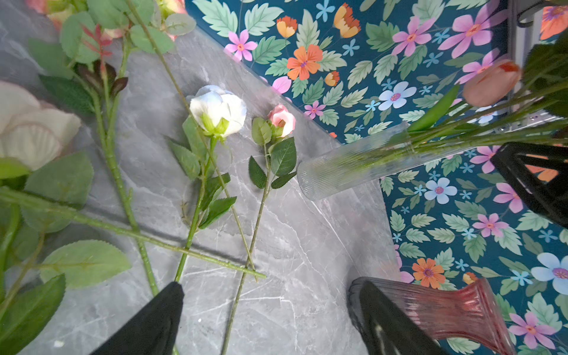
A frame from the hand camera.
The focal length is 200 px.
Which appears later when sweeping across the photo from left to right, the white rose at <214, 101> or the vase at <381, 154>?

the vase

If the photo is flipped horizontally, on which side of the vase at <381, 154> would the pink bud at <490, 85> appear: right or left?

left

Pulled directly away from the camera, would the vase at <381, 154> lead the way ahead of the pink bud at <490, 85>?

yes

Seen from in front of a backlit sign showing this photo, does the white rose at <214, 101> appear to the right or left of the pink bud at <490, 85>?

left

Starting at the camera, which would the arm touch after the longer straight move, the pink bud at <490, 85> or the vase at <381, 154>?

the vase

